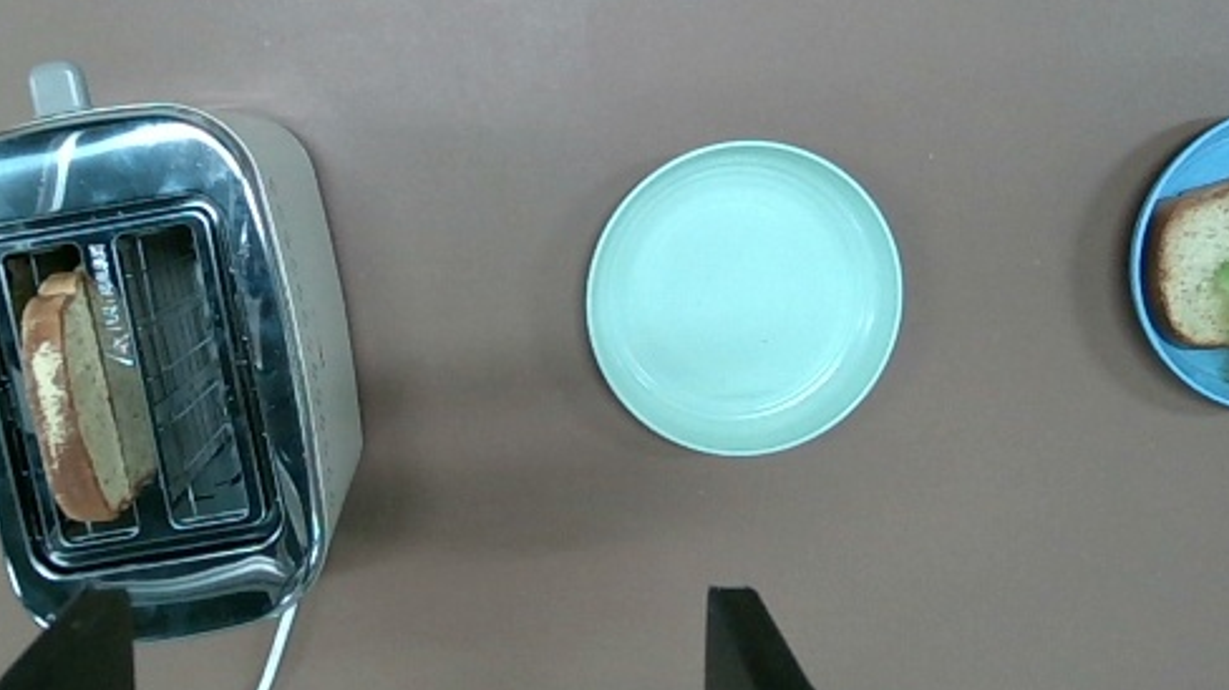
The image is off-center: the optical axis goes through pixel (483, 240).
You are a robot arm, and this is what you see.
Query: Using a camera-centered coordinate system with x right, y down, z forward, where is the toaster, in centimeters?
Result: [-13.2, -1.3, 43.3]
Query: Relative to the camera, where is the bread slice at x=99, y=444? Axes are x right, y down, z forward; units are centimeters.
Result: [-16.3, 8.7, 41.3]
